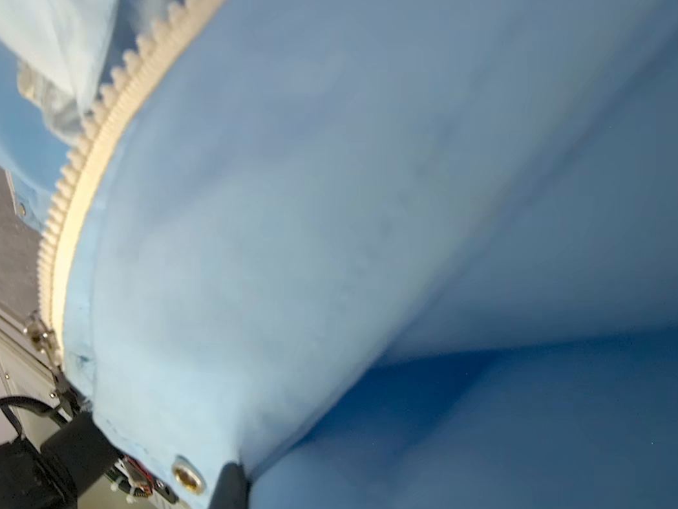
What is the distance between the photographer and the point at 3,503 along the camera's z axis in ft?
1.04

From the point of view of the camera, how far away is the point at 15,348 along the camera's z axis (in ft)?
1.68

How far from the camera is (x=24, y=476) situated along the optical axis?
33.8 cm

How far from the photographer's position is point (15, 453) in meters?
0.35

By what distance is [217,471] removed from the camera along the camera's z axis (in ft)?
0.31
